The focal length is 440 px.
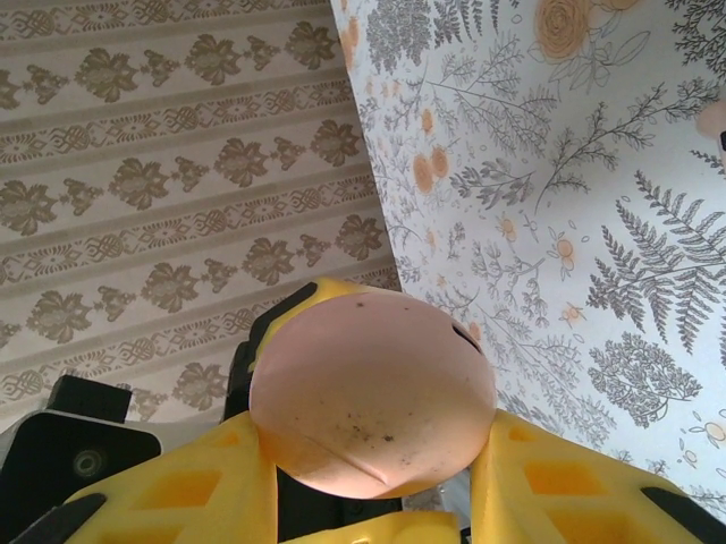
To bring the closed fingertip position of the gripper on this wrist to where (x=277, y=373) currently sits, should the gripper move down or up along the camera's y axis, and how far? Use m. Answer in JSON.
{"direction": "up", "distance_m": 0.017}

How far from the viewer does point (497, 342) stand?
1.288 feet

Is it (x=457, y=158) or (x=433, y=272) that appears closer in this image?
(x=457, y=158)

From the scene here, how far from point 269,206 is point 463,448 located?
580 millimetres

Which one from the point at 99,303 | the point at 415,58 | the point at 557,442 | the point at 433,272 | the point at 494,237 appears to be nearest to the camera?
the point at 557,442

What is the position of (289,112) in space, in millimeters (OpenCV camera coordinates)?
(-109, -227, 629)

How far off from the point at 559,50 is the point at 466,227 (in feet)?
0.563

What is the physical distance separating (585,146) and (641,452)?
18.5 centimetres

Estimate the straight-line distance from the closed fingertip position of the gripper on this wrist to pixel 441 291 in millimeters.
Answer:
394

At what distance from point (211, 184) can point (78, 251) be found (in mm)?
187

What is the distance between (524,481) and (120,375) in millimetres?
626

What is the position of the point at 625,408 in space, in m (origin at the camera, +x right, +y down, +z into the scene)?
(0.157, 0.083, 0.266)

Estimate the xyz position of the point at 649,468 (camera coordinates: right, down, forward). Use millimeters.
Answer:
(169, 118, 262)

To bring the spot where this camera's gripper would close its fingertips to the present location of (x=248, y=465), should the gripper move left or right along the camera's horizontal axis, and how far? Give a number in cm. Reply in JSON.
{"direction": "left", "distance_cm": 2.0}

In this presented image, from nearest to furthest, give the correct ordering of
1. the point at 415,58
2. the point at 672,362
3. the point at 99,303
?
the point at 672,362 < the point at 415,58 < the point at 99,303

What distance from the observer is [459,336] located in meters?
0.085

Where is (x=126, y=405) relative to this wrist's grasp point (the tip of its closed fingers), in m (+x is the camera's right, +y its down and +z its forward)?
(-0.084, 0.011, 0.059)

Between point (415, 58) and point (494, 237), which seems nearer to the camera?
point (494, 237)

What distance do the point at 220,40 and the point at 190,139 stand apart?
0.474 ft

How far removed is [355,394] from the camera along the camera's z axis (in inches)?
3.00

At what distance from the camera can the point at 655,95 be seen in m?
0.197

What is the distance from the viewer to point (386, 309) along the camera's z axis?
0.272ft

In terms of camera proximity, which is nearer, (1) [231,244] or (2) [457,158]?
(2) [457,158]

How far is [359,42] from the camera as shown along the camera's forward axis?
1.644 feet

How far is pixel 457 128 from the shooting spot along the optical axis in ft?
1.174

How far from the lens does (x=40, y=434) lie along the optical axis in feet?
0.422

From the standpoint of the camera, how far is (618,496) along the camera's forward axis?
0.197 feet
